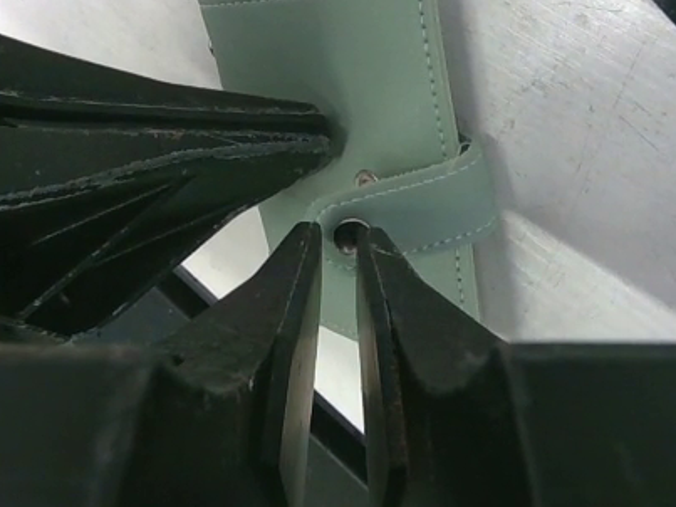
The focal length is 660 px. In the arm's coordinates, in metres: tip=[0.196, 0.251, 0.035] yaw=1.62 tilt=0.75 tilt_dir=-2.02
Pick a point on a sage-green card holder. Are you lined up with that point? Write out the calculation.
Sage-green card holder: pixel (344, 41)
Going straight down, the gripper lands at: (345, 232)
Offset right in the picture ~ -0.017 m
Offset up in the picture ~ 0.036 m
Picture right, in the arm's axes = (cos(yaw), sin(yaw)) = (cos(1.62), sin(1.62)) = (-0.049, 0.999)
Picture up, in the arm's axes = (-sin(yaw), cos(yaw)) = (-0.999, -0.049)
Move = offset right * picture right + offset up * picture up = -0.017 * (-0.049, 0.999) + 0.036 * (-0.999, -0.049) = (-0.035, -0.019) m
Target = tip + move = (0.196, 0.251) + (-0.035, -0.019) = (0.161, 0.232) m
Distance to move = sqrt((-0.035)**2 + (-0.019)**2) = 0.040 m
Lined up (within 0.02 m)? 0.040 >= 0.02, so no
